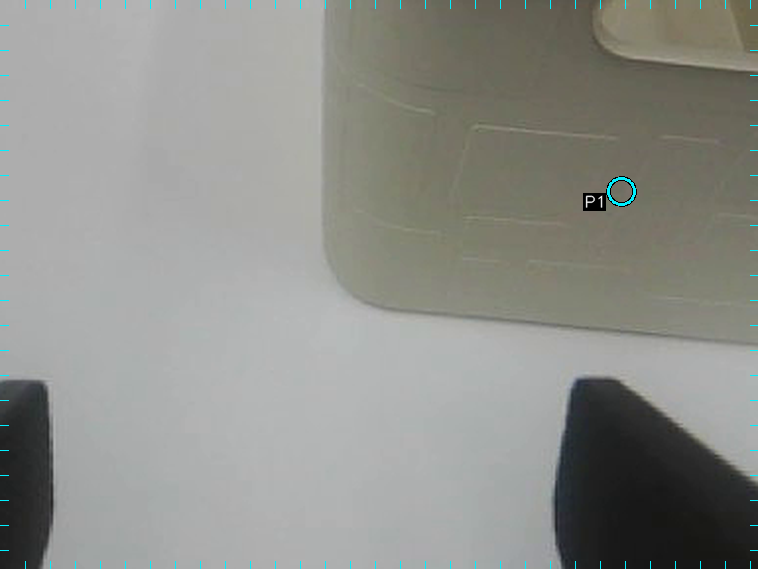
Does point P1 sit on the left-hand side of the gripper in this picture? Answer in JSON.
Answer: {"answer": false}
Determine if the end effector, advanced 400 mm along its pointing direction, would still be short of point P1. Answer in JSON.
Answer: {"answer": false}
